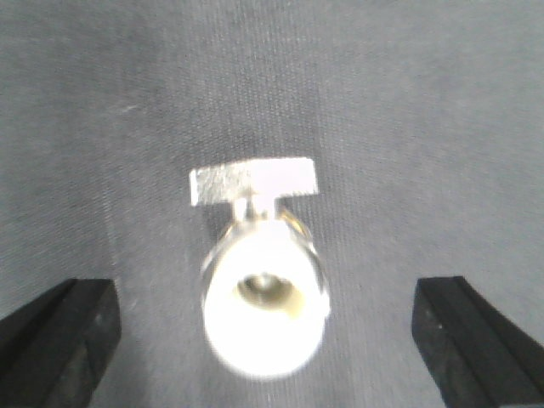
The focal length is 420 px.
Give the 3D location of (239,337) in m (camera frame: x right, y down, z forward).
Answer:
(-0.008, 0.052, 0.144)

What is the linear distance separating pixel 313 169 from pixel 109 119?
103mm

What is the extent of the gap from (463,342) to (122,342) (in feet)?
0.592

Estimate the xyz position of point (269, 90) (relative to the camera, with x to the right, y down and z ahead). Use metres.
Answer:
(0.003, -0.047, 0.206)

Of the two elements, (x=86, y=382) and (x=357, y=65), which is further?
(x=357, y=65)

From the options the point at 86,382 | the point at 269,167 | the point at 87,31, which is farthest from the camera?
the point at 87,31

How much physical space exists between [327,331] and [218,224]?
0.259 feet

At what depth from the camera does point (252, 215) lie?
0.517 ft

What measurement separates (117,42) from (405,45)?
0.456 feet

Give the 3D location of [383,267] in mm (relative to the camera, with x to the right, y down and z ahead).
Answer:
(62, 42, 215)

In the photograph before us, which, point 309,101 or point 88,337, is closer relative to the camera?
point 88,337

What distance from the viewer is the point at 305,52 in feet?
0.672

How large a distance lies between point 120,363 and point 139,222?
0.247 feet

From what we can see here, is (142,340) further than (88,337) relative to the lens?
Yes

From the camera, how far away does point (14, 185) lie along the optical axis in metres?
0.207

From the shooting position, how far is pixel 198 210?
209 millimetres

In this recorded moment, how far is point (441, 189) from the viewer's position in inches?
8.37

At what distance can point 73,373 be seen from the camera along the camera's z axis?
3.18 inches

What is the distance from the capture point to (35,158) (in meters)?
0.206

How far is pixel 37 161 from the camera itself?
0.676ft

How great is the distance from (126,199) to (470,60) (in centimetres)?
18.3

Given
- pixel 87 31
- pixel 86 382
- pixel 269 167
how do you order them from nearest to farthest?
1. pixel 86 382
2. pixel 269 167
3. pixel 87 31

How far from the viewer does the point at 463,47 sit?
0.679ft
